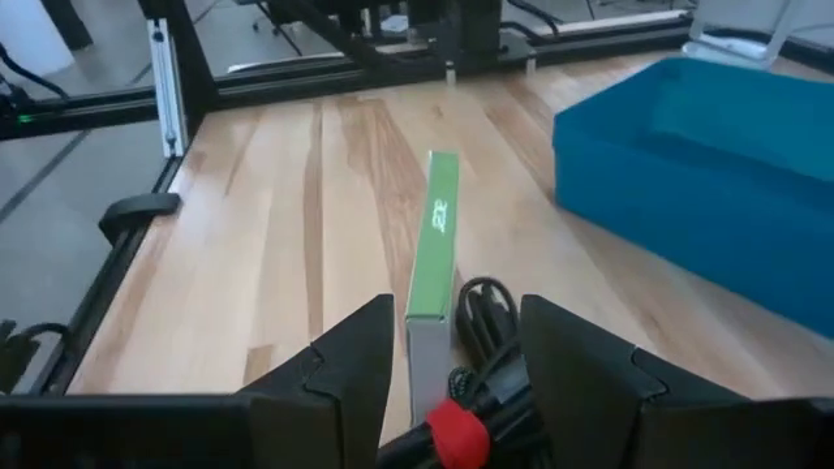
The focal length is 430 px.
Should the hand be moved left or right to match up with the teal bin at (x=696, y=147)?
right
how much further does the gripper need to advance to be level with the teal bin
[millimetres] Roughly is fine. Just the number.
287
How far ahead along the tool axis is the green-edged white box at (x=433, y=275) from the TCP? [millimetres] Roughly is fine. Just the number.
48
